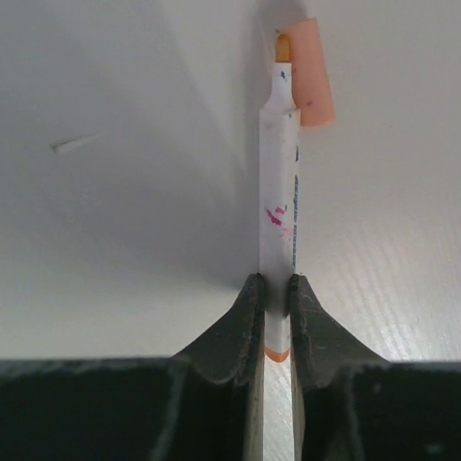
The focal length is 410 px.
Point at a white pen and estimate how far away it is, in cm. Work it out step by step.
Position in the image: (277, 193)
Endpoints: (279, 35), (279, 361)
Apparent span = 361 - 35 = 326 px
Actual span ≈ 11.2 cm
Distance = focal length * actual span / apparent span = 410 * 11.2 / 326 = 14.1 cm
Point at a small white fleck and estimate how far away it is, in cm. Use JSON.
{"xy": [71, 146], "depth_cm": 11.2}
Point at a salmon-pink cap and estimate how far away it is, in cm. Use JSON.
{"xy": [310, 77], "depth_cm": 12.1}
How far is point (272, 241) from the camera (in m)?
0.136
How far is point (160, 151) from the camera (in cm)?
12.0
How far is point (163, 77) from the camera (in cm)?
11.3
